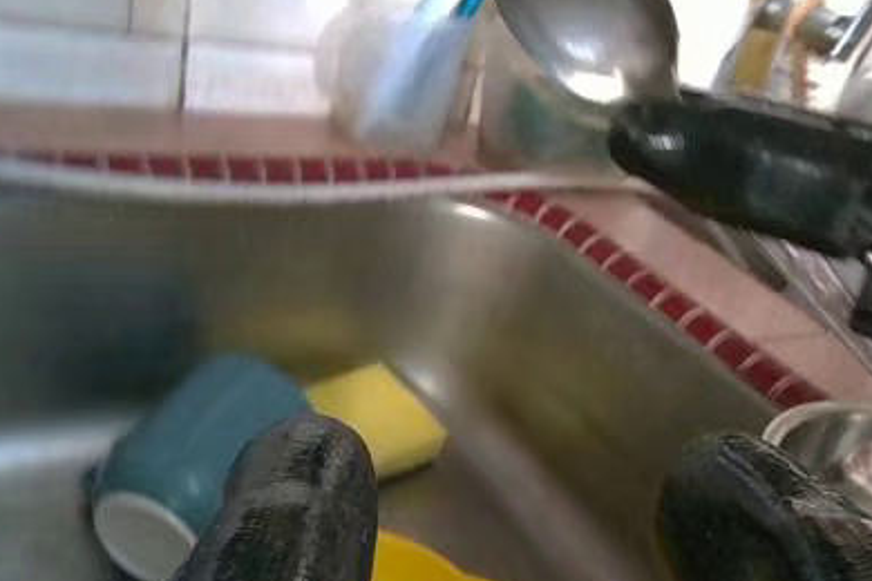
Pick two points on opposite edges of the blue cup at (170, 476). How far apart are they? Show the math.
Real size ≈ 11.0 cm
Endpoints: (107, 554), (265, 362)
Size in pixels = √((265 − 107)² + (554 − 362)²) = 249 px
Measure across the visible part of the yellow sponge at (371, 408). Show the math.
Real size ≈ 7.0 cm
Endpoints: (341, 376), (423, 464)
Size in pixels = √((423 − 341)² + (464 − 376)²) = 120 px
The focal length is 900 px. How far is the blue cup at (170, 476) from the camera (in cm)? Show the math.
Depth = focal length × real size ÷ size in pixels = 900 × 11.0 ÷ 249 = 39.8 cm
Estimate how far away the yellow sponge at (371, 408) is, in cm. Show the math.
Depth = focal length × real size ÷ size in pixels = 900 × 7.0 ÷ 120 = 52.5 cm
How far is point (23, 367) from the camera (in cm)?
41.7
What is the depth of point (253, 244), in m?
0.447
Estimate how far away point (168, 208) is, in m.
0.413
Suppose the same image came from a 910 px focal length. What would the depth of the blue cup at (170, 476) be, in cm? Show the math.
Depth = focal length × real size ÷ size in pixels = 910 × 11.0 ÷ 249 = 40.2 cm
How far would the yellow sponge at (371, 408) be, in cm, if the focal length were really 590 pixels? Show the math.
Depth = focal length × real size ÷ size in pixels = 590 × 7.0 ÷ 120 = 34.4 cm
